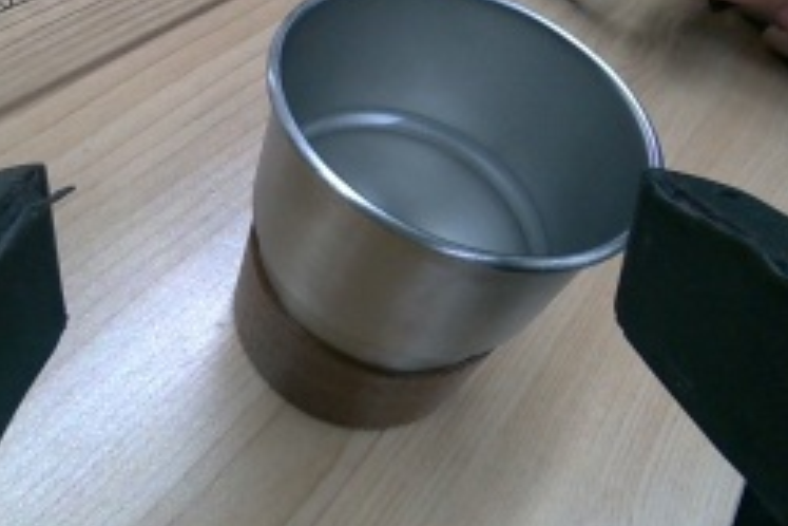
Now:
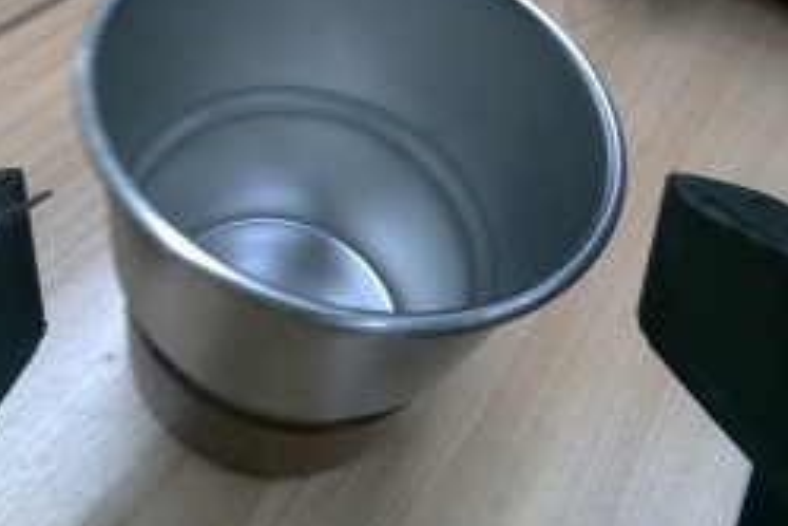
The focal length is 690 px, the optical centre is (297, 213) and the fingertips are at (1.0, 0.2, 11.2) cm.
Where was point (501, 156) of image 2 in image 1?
[558, 167]
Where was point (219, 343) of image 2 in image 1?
[350, 279]
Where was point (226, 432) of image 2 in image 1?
[330, 376]
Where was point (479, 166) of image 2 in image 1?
[536, 178]
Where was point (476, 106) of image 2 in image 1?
[539, 127]
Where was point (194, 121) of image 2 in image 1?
[313, 128]
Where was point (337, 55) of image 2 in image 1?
[426, 85]
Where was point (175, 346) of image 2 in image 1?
[314, 292]
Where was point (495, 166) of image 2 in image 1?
[550, 179]
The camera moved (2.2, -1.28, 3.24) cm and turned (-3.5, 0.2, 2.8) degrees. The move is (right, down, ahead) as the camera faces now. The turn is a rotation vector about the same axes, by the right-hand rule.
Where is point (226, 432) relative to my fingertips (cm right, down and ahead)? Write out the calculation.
In image 1: (330, 376)
Lens distortion: small
Without the rotation = (330, 376) rotated by (3.5, -0.2, -2.8) degrees = (334, 330)
Disparity in x = 334 - 226 = 108 px
Pixels from centre = 334 - 297 = 37 px
Depth = (focal length × move right - pixels from centre × move ahead) / disparity = (690 × 2.2 - 37 × 3.24) / 108 = (1518 - 119.88) / 108 = 1398.12 / 108 = 12.9 cm
Right of the camera = (x - centre x) × depth / focal length = (226 - 297) × 12.9 / 690 = -1.3 cm
Down from the camera = (y - centre y) × depth / focal length = (432 - 213) × 12.9 / 690 = 4.1 cm
From the fingertips = (right, down, depth) - fingertips = (-1.3, 4.1, 12.9) - (1.0, 0.2, 11.2) = (-2.3, 3.9, 1.7) cm
Between the fingers? no
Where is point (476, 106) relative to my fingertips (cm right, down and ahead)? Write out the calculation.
In image 1: (539, 127)
Lens distortion: small
Without the rotation = (539, 127) rotated by (3.5, -0.2, -2.8) degrees = (533, 72)
Disparity in x = 533 - 476 = 57 px
Pixels from centre = 533 - 297 = 236 px
Depth = (focal length × move right - pixels from centre × move ahead) / disparity = (690 × 2.2 - 236 × 3.24) / 57 = (1518 - 764.64) / 57 = 753.36 / 57 = 13.2 cm
Right of the camera = (x - centre x) × depth / focal length = (476 - 297) × 13.2 / 690 = 3.4 cm
Down from the camera = (y - centre y) × depth / focal length = (106 - 213) × 13.2 / 690 = -2.0 cm
From the fingertips = (right, down, depth) - fingertips = (3.4, -2.0, 13.2) - (1.0, 0.2, 11.2) = (2.4, -2.2, 2.0) cm
Between the fingers? no
